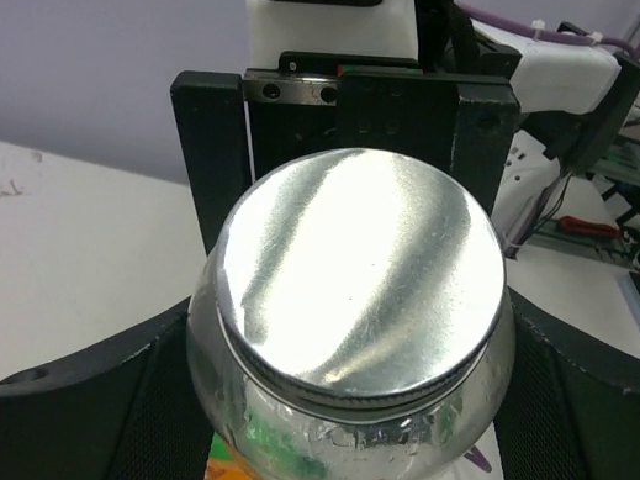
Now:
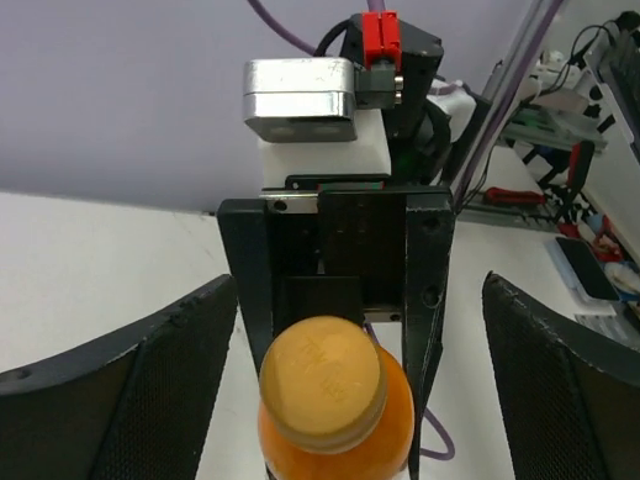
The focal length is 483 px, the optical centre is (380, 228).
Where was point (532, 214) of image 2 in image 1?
[605, 247]
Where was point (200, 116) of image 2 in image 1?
hidden
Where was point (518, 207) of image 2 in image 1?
[592, 239]
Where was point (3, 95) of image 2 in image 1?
[138, 88]
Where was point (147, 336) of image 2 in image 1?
on the gripper
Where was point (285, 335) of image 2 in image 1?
moved
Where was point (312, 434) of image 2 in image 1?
moved
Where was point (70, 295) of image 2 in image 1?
[171, 264]
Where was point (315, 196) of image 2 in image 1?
moved
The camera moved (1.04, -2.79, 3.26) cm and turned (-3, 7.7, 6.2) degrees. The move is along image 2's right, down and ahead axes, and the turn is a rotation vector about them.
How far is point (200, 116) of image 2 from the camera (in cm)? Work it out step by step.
In image 1: hidden, so can't triangulate
Depth ≈ 65.1 cm
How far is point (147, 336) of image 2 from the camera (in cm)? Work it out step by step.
In image 1: it moves with the camera, so can't triangulate
Depth ≈ 9.8 cm
